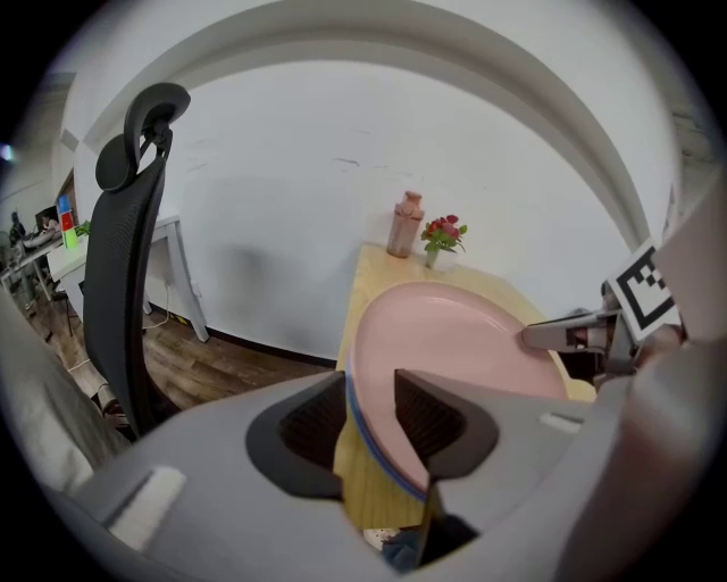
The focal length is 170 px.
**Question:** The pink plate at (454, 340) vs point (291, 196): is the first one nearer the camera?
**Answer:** Yes

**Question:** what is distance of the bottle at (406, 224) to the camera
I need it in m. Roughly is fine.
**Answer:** 0.43 meters

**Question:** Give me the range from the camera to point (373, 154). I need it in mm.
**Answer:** 431 millimeters

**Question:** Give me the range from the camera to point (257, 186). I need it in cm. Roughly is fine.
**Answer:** 48 centimeters

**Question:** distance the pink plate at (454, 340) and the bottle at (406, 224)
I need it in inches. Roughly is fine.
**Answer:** 14 inches

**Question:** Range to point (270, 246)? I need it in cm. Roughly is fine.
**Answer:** 58 centimeters

